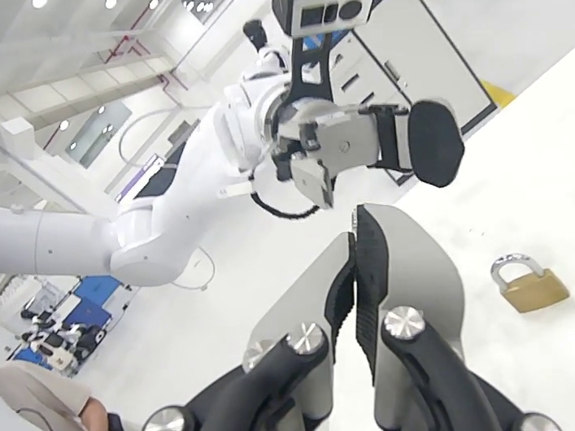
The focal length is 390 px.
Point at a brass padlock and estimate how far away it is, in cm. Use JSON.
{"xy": [535, 290], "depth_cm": 31.2}
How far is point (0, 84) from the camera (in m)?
4.682
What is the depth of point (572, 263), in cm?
32.5
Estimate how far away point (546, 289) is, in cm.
30.7
